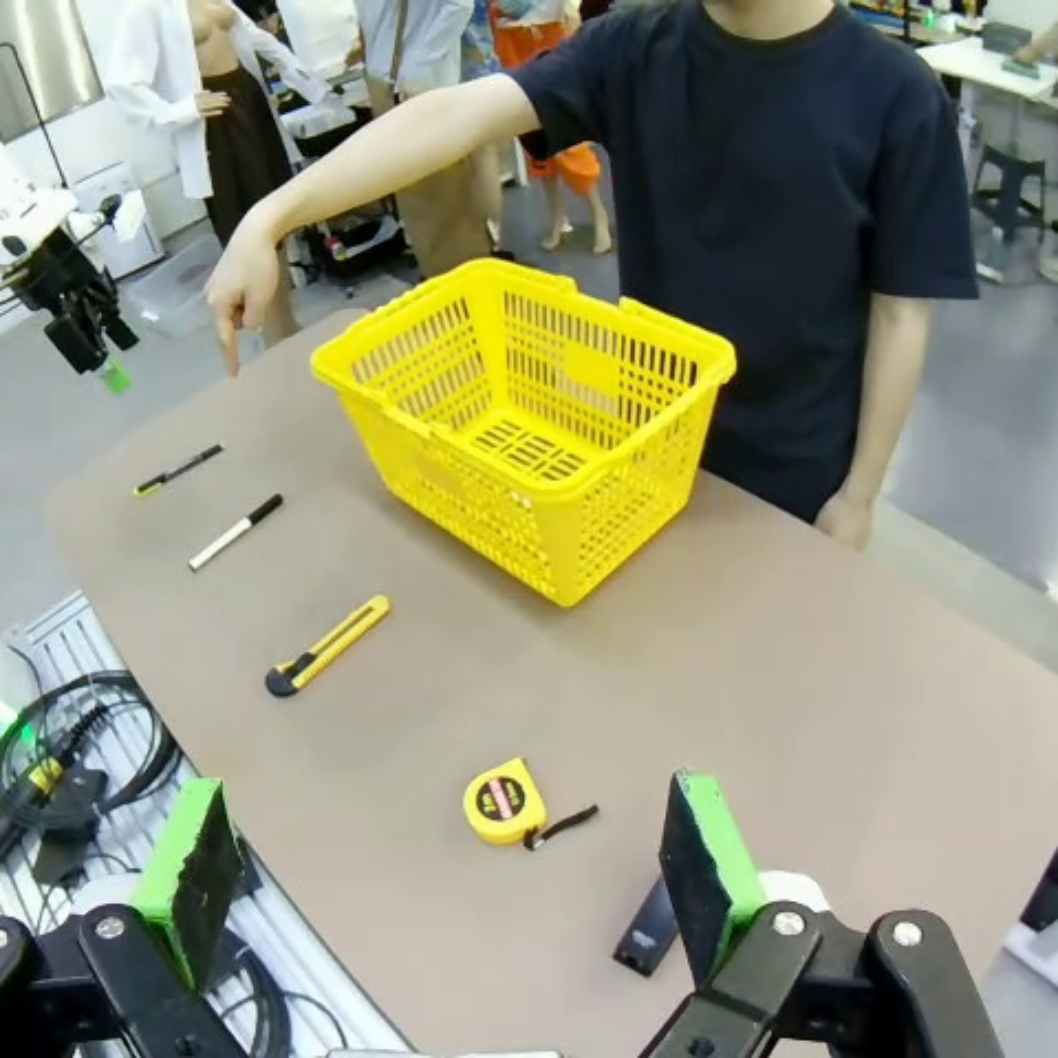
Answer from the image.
* **the basket at (536, 413) breadth:** 37 centimetres
* **3D dist the basket at (536, 413) to the white marker at (272, 505):** 33 centimetres
